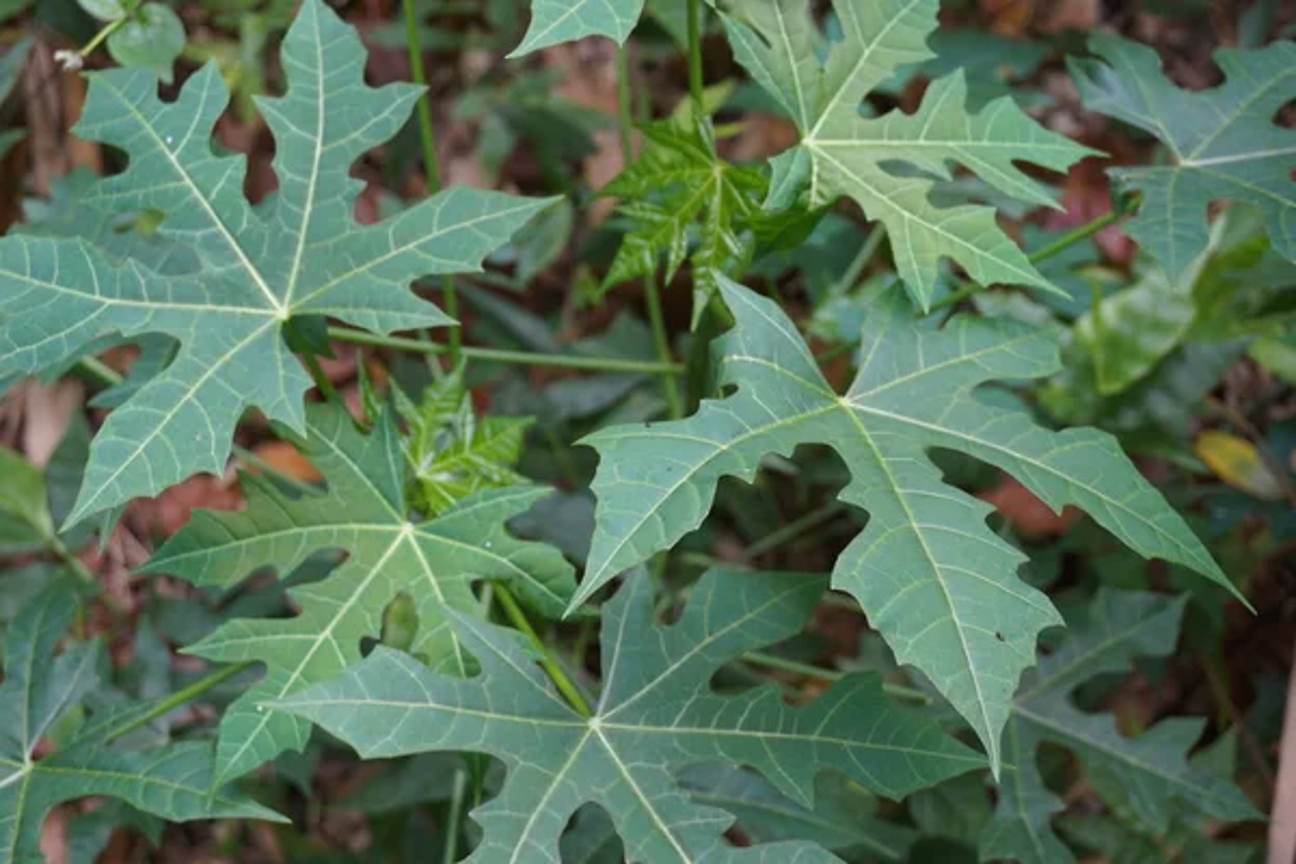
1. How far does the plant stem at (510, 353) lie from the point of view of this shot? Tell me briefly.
The z-distance from the camera to the plant stem at (510, 353) is 56.8 centimetres.
